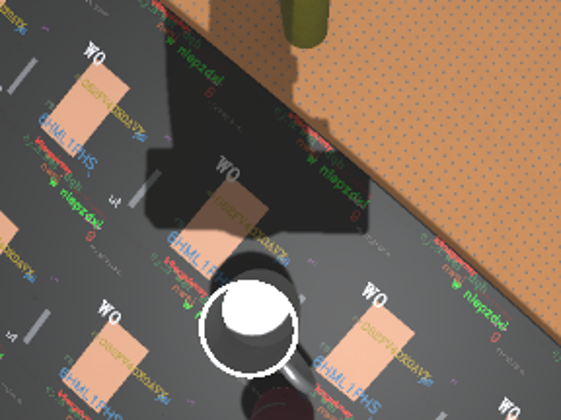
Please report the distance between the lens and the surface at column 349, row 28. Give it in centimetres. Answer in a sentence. I'd say 122 cm.
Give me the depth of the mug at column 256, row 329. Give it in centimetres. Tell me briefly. Roughly 51 cm from the viewpoint.
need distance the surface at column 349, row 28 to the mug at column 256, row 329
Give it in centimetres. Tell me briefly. Looks like 87 cm.
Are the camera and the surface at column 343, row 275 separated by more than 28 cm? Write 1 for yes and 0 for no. 1
